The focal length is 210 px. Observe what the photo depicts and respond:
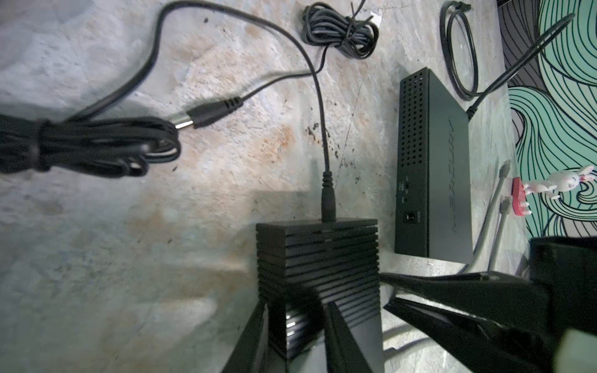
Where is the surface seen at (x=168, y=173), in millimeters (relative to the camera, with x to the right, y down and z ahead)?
(-53, -7, 88)

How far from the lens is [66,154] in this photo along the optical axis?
6.2cm

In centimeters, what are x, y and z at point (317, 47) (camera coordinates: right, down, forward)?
(1.7, -9.4, 14.6)

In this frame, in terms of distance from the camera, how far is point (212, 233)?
9.6cm

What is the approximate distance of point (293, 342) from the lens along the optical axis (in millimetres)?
85

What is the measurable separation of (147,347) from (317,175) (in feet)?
0.367

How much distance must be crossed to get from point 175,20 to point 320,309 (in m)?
0.139

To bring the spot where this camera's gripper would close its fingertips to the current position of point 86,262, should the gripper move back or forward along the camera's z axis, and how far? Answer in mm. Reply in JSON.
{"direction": "back", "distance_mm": 22}

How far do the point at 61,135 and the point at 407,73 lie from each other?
0.875ft

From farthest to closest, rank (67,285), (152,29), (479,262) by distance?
(479,262) → (152,29) → (67,285)

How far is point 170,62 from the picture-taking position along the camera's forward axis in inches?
3.66

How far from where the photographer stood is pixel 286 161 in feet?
0.405

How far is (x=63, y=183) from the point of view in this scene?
0.071 meters

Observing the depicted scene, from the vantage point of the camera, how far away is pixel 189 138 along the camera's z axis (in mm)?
95

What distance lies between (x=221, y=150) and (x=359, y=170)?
0.343 ft

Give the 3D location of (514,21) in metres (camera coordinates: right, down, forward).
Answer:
(0.579, -0.418, 0.550)

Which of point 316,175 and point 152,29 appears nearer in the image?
point 152,29

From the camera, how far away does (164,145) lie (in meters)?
0.076

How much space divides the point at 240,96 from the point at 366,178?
10.8cm

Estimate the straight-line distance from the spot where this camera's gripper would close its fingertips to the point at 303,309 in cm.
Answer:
0.9

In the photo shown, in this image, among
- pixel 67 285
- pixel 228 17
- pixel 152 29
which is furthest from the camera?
pixel 228 17

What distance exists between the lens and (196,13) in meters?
0.101

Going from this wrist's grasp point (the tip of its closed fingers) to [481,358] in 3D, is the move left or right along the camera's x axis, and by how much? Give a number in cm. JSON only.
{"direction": "right", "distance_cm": 9.4}

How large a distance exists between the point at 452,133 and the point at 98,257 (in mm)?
278

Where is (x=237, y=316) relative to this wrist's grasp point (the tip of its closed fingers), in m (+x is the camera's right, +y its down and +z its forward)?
(-0.026, 0.004, 0.005)

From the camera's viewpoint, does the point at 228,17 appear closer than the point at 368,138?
Yes
